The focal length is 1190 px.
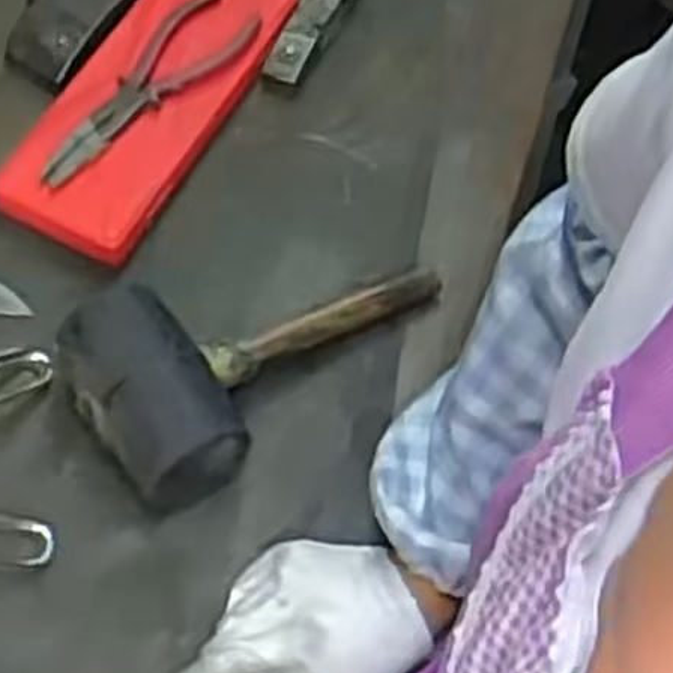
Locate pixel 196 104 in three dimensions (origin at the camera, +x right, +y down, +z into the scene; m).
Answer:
(-0.096, -0.158, 0.801)

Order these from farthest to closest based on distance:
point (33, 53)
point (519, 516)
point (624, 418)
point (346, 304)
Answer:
point (33, 53), point (346, 304), point (519, 516), point (624, 418)

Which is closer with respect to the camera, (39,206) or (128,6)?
(39,206)

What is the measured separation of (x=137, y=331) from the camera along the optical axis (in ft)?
2.17

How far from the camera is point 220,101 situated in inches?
31.95

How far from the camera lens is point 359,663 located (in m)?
0.61

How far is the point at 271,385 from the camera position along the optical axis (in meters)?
0.71

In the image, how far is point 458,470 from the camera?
594 millimetres

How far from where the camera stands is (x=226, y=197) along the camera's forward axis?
78.5 cm

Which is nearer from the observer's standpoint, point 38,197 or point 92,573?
point 92,573

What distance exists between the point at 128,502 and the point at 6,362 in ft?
0.38

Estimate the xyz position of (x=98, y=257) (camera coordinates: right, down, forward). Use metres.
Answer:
(-0.155, -0.051, 0.766)

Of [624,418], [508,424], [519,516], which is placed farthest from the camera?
[508,424]

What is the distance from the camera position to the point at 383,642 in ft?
2.02

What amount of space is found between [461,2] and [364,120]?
15.5 cm

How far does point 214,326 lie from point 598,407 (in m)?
0.46

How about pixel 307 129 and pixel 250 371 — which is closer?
pixel 250 371

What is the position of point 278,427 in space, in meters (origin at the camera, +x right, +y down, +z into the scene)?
(-0.035, 0.054, 0.708)

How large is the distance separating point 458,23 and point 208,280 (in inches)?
12.29

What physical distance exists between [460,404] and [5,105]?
19.32 inches

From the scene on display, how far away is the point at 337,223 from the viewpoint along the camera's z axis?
80.4 centimetres

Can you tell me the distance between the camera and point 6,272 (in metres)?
0.76

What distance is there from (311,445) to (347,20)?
0.35m
